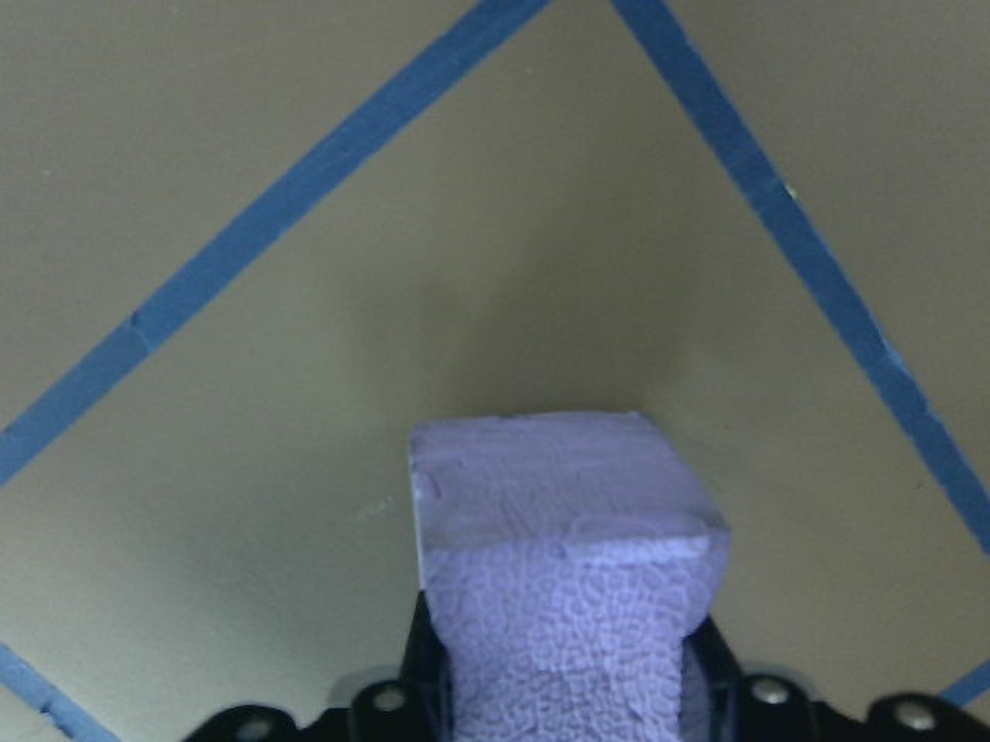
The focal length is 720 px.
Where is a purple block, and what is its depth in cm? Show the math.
Location: (576, 544)
Edges: (421, 577), (720, 577)
Size in pixels = 720 - 421 = 299 px
Physical size ≈ 5.4 cm
Distance = focal length × physical size / size in pixels = 720 × 5.4 / 299 = 13.0 cm
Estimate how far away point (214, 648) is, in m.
0.201
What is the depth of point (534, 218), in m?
0.176
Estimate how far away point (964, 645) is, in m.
0.218
